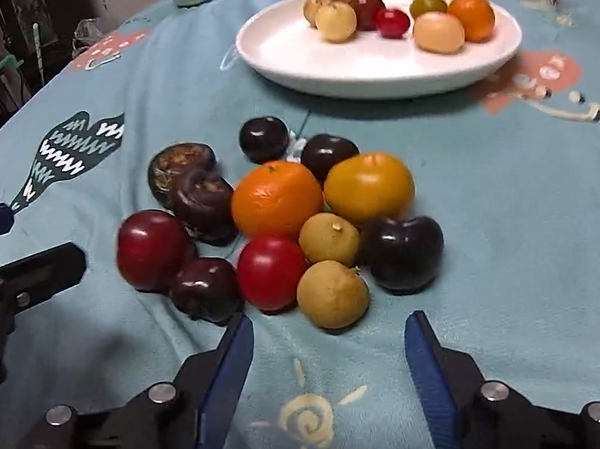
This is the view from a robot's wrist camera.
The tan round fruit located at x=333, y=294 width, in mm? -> about 28 millimeters
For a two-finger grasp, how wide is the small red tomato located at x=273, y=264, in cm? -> about 3 centimeters
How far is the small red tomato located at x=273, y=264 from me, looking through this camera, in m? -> about 0.15 meters
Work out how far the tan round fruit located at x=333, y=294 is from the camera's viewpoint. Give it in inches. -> about 6 inches
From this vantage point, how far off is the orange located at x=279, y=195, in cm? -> about 17 centimeters
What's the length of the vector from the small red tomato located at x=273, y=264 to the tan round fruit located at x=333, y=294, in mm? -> about 30 millimeters
